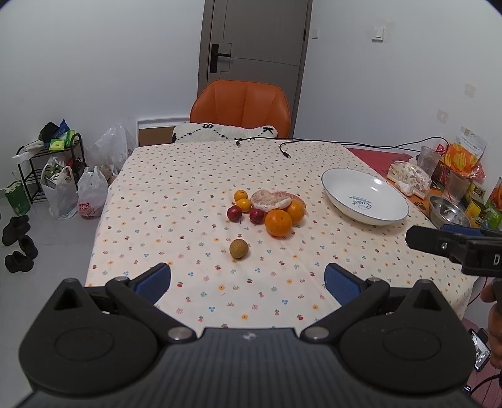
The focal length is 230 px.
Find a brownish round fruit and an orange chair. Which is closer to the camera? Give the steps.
Brownish round fruit: pixel (238, 248), depth ≈ 31.5 cm
Orange chair: pixel (240, 108), depth ≈ 108.2 cm
Compare the depths: 31.5 < 108.2
Closer to the camera: brownish round fruit
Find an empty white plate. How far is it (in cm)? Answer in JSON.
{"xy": [365, 195], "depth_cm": 50.1}
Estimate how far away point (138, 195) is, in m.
0.422
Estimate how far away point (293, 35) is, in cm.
154.2
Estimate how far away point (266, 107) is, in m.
1.048
